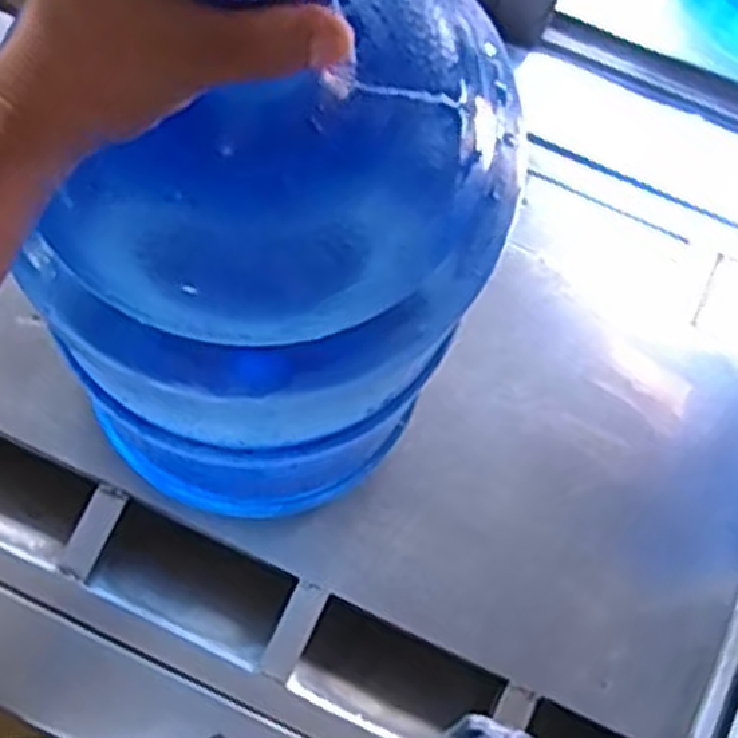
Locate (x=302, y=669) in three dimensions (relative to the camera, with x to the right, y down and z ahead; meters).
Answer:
(-0.053, 0.237, 0.777)

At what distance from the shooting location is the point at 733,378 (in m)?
0.861

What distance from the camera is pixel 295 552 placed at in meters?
0.769

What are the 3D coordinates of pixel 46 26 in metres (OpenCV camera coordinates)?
(-0.108, -0.114, 0.341)

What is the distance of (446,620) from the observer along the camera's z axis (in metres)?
0.768

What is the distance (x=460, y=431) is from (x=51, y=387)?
0.331m

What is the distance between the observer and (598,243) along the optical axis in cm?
88.8

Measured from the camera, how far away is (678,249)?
2.964 ft

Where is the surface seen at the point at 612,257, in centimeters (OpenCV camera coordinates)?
(20.5, -9.2, 88.9)

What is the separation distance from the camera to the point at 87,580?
746mm

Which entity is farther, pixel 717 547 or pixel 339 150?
pixel 717 547

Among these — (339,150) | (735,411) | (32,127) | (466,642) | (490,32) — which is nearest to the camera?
(32,127)

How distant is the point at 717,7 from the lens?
98.5 centimetres

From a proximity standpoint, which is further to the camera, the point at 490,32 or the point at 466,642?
the point at 466,642

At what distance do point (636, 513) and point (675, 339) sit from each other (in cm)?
15.9

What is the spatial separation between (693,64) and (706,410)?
0.329 metres

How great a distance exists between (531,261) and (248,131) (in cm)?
47.9

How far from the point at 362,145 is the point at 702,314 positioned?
53.4cm

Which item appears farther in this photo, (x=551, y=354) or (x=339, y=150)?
(x=551, y=354)

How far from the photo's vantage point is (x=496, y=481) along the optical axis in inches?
31.64

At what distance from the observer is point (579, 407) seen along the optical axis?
0.838 meters

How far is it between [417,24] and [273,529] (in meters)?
0.426

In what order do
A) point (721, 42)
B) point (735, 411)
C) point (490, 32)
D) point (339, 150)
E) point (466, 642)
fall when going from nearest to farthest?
1. point (339, 150)
2. point (490, 32)
3. point (466, 642)
4. point (735, 411)
5. point (721, 42)
